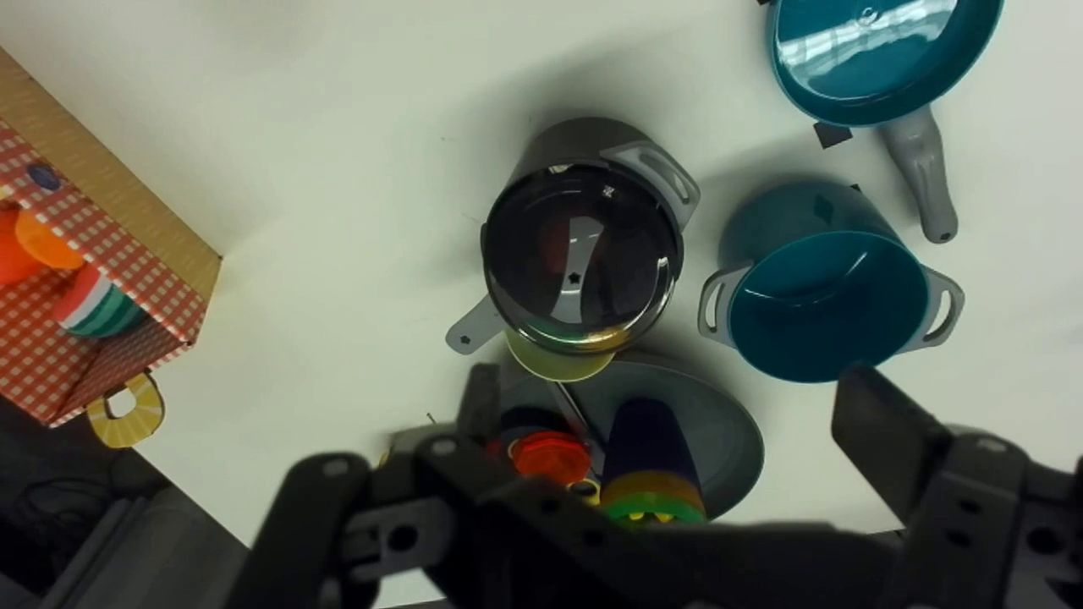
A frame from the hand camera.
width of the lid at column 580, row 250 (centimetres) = 11.2
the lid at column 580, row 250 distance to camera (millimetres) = 348
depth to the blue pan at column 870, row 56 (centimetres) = 35.8
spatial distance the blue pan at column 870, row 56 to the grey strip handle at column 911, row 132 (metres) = 0.050
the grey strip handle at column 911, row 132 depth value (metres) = 0.361
